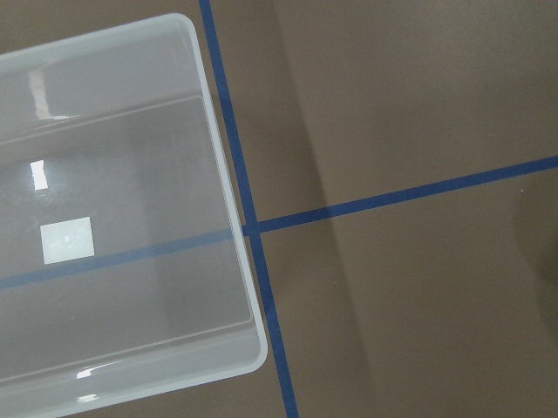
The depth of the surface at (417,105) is 36.8 cm.
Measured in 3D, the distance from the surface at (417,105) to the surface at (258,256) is 19.7 cm.
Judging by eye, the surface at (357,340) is 34.6 cm from the camera.
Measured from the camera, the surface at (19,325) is 35.2 cm away.
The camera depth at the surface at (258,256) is 35.5 cm.
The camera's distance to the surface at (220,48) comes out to 37.8 cm.
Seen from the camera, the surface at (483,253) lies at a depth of 35.2 cm.
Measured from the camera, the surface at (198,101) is 37.2 cm away.
